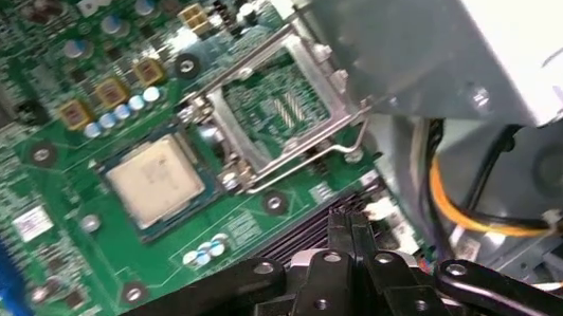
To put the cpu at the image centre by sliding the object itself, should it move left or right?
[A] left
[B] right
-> [B] right
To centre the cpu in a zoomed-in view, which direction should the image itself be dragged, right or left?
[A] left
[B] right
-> [B] right
